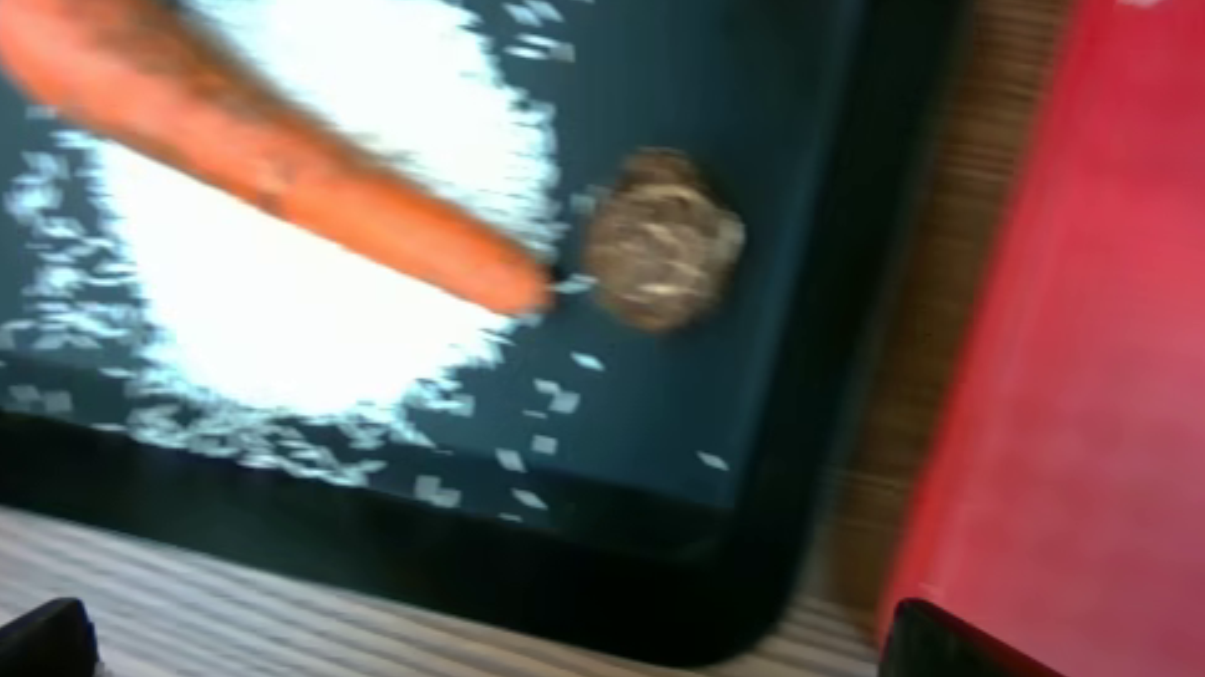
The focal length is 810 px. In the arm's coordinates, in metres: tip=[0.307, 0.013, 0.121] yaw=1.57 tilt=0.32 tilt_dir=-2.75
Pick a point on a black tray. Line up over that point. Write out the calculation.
Black tray: pixel (792, 78)
Going straight down, the gripper lands at: (551, 406)
Offset right in the picture ≈ 0.058 m
Offset up in the picture ≈ 0.086 m
Picture right, in the arm's axes = (cos(yaw), sin(yaw)) = (cos(1.57), sin(1.57)) = (0.001, 1.000)
Picture up, in the arm's axes = (-sin(yaw), cos(yaw)) = (-1.000, 0.001)
Move = offset right × picture right + offset up × picture up = 0.058 × (0.001, 1.000) + 0.086 × (-1.000, 0.001) = (-0.086, 0.058) m
Target = tip + move = (0.307, 0.013) + (-0.086, 0.058) = (0.221, 0.071) m
Length of the move = √((-0.086)² + 0.058²) = 0.104 m
Already lined up (within 0.02 m)? 0.104 ≥ 0.02, so no
